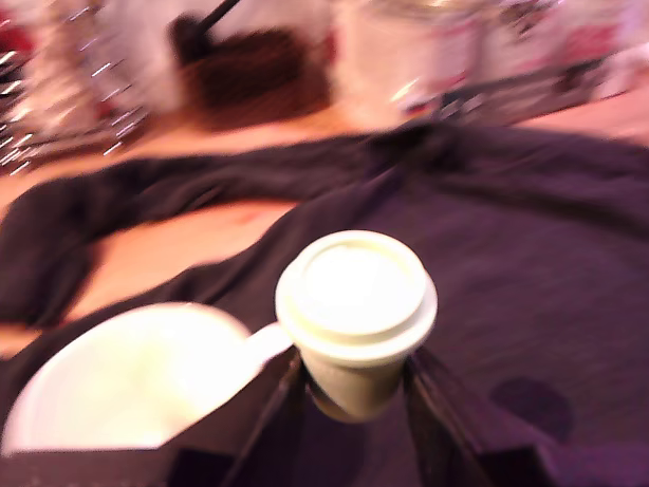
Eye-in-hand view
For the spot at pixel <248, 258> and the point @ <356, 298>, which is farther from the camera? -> The spot at pixel <248, 258>
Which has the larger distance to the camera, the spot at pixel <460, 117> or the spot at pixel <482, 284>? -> The spot at pixel <460, 117>
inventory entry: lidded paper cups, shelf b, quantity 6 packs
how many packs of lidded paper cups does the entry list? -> it lists 6 packs.
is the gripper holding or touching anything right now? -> yes, it looks like it has a pale lidded cup between its two dark jaws.
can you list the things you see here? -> there's a pale lidded cup, a round white dish-like object, a dark piece of clothing, and some blurry containers at the back of a table.
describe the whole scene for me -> a gripper is over a table with a dark garment spread across it, and a light-coloured cup with a lid sits between its jaws. a bright white round object is off to the left, and blurry containers and a brown basket-like item sit along the back. the picture is quite blurry and has a pinkish tint.
